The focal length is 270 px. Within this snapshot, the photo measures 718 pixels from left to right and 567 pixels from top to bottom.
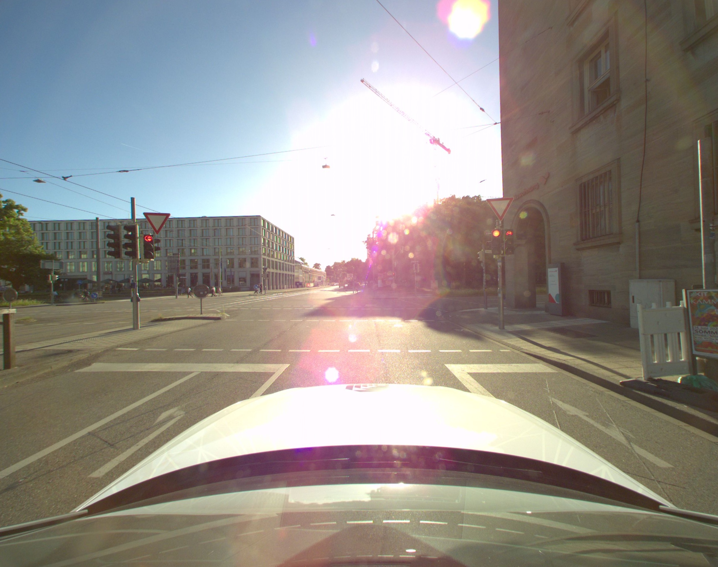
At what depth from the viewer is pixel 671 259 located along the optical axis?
656 cm

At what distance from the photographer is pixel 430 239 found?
143 ft

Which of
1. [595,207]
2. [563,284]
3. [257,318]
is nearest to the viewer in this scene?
[595,207]

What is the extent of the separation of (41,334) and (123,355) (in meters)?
6.48

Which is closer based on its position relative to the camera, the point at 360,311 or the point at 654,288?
the point at 654,288

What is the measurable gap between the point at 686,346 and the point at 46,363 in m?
10.4

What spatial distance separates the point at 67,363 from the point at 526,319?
12.5 m

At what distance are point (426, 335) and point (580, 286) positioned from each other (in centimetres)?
598

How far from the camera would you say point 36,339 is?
8.18 meters

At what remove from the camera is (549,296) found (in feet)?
34.6

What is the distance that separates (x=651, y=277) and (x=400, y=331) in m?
6.80

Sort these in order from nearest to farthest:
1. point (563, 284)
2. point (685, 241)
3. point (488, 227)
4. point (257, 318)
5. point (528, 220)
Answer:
point (685, 241) → point (563, 284) → point (257, 318) → point (528, 220) → point (488, 227)

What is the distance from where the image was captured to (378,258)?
159 feet

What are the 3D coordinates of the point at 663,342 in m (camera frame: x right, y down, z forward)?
(4.12, 0.82, 3.70)

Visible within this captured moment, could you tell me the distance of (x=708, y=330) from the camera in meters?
3.47

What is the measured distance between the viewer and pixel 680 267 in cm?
637

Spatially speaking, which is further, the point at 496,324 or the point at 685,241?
the point at 496,324

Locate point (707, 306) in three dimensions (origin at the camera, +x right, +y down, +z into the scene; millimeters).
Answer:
(4460, 311, 3484)

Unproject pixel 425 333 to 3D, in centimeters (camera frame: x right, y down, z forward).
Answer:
(189, 158, 833)

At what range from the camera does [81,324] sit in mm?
11442

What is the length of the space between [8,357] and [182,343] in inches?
122

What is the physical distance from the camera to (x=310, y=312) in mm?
14652

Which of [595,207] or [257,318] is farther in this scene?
[257,318]
